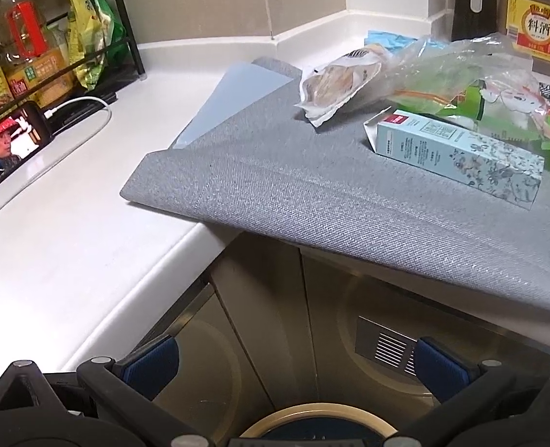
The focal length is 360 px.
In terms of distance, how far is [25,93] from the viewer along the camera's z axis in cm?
43.2

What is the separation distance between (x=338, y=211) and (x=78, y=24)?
53.5cm

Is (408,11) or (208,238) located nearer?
(208,238)

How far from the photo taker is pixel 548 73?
436 mm

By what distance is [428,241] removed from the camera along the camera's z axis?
191 mm

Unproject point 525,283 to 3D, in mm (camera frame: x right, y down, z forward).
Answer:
(139, 31, 165)

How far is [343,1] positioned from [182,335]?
1.900ft

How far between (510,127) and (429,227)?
0.520 feet

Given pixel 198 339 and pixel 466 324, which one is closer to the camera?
pixel 466 324

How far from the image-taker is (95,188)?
0.338 metres

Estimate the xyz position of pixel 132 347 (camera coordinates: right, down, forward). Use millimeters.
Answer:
(-102, 85, 230)

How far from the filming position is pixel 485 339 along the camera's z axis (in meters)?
0.244

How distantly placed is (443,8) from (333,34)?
0.751 feet

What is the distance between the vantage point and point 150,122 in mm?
437

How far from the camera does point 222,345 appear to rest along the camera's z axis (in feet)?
1.129

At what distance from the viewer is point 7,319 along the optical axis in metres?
0.224

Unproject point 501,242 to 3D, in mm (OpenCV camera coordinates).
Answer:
(135, 10, 187)

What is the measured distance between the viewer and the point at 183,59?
54.2 centimetres

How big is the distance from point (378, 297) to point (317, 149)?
0.136 m

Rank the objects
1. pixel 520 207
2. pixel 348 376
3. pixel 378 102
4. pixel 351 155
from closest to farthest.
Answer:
1. pixel 520 207
2. pixel 351 155
3. pixel 378 102
4. pixel 348 376

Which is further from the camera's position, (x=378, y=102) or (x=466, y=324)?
(x=378, y=102)

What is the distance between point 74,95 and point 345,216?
52.3cm

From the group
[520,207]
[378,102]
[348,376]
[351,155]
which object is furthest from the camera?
[348,376]
